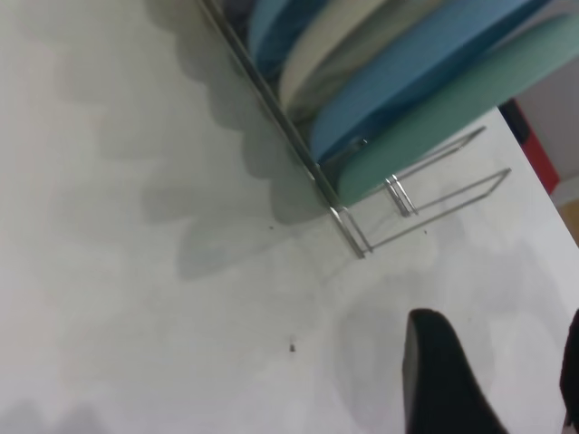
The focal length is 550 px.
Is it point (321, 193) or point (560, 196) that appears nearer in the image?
point (321, 193)

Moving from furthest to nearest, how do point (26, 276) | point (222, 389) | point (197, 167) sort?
point (197, 167) > point (222, 389) > point (26, 276)

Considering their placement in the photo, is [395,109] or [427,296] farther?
[427,296]

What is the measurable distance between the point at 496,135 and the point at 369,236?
33.9 centimetres

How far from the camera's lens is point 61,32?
0.312m

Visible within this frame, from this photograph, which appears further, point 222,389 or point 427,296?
point 427,296

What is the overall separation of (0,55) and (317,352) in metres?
0.244

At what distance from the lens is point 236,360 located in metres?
0.311

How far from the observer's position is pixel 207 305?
1.019ft

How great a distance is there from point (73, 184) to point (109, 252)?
39 mm

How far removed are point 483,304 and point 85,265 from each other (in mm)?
378

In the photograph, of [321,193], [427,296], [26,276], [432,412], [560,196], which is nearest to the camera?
[432,412]

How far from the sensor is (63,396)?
9.61 inches

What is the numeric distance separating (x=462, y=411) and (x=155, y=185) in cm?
25.8

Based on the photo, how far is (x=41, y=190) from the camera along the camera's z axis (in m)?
0.271

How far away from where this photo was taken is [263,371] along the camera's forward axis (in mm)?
320

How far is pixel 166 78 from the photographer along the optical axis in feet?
1.156

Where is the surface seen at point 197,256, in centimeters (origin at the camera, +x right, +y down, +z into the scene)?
(-5.2, 2.3, 31.9)

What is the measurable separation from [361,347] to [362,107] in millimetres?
169

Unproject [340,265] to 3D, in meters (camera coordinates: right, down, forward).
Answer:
(0.037, 0.036, 0.401)

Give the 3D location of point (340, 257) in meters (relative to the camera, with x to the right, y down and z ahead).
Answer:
(0.037, 0.030, 0.404)

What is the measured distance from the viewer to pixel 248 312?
0.329 meters

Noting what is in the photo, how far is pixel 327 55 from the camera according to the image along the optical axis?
306 millimetres
